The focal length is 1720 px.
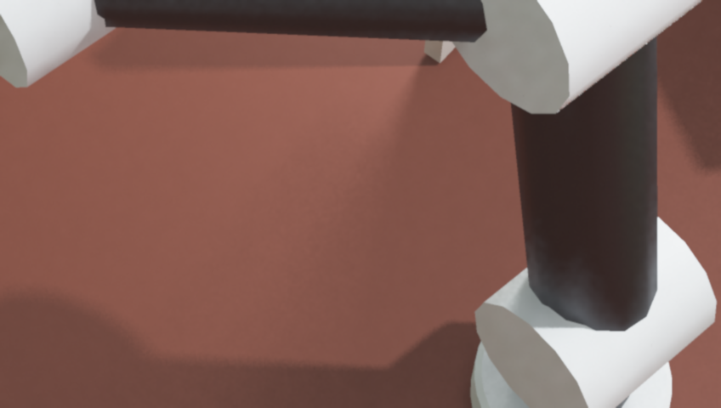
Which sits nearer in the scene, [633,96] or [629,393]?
[633,96]

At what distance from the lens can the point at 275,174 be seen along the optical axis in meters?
1.138

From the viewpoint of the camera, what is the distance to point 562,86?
727 mm

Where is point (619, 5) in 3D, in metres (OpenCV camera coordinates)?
(0.108, -0.083, 0.719)

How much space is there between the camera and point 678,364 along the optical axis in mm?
1082

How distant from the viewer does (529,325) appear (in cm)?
91.3

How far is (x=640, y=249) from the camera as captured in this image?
0.876m

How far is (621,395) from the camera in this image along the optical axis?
3.067 feet

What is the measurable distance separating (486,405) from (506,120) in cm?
22.4

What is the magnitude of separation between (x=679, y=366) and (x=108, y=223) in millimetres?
378

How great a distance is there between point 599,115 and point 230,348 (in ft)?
1.227

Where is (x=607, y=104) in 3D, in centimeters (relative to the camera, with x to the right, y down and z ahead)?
(11.2, -4.5, 77.9)

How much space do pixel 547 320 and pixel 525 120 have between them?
14.9 cm

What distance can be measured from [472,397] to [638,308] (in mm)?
175

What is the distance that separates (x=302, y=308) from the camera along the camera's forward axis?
109.2 cm

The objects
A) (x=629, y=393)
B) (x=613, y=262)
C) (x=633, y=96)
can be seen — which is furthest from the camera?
(x=629, y=393)

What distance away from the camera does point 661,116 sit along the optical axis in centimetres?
116.9

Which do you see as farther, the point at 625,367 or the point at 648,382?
the point at 648,382

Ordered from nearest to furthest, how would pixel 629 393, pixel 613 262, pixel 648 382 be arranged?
1. pixel 613 262
2. pixel 629 393
3. pixel 648 382

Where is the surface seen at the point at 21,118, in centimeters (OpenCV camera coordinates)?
(-22.8, -5.7, 115.3)

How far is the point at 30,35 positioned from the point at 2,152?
1.266 ft

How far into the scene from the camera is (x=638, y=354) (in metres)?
0.926

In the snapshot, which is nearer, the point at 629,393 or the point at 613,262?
the point at 613,262
